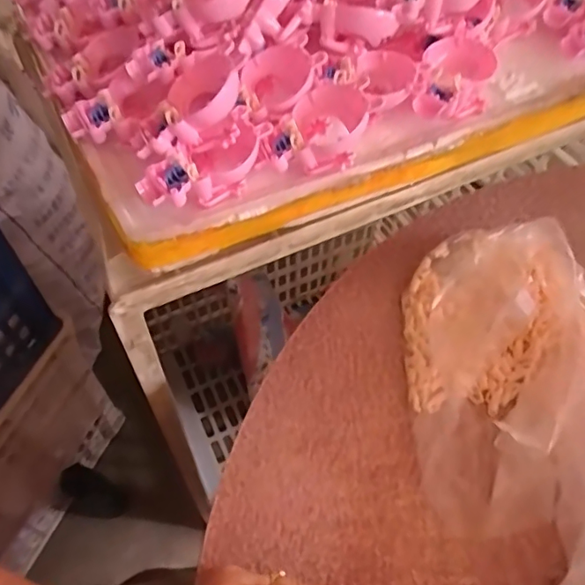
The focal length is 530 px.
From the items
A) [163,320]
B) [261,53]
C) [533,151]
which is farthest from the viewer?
[163,320]

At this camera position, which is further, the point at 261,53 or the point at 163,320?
the point at 163,320

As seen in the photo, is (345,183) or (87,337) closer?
(345,183)

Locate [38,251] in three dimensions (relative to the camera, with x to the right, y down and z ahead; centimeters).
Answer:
(-53.2, -8.5, 110.1)

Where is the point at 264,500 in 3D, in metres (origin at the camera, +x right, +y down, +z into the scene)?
(-0.022, 0.160, 0.403)

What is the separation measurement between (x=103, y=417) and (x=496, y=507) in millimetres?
949

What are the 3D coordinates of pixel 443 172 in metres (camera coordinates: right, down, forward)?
(0.126, -0.100, 0.456)

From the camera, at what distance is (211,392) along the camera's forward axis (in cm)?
124.0

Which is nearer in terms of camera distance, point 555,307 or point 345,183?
point 345,183

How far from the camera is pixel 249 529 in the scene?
387 mm

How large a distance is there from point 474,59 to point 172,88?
10.36 inches

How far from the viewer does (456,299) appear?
48.4 centimetres

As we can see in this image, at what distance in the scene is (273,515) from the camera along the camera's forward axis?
396 mm

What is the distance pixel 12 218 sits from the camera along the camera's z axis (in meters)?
1.02

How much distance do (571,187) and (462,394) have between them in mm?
299

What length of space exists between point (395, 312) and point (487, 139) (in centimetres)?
16.5

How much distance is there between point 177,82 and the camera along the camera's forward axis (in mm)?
409

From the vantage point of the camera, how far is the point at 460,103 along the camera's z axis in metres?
0.46

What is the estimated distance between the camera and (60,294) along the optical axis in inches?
46.03

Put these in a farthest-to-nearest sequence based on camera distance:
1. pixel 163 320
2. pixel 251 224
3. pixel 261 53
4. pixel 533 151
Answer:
pixel 163 320
pixel 533 151
pixel 261 53
pixel 251 224

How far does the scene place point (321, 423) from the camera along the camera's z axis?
0.44 m

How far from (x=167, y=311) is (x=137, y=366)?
0.71 metres

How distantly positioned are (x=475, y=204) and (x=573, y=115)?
0.12m
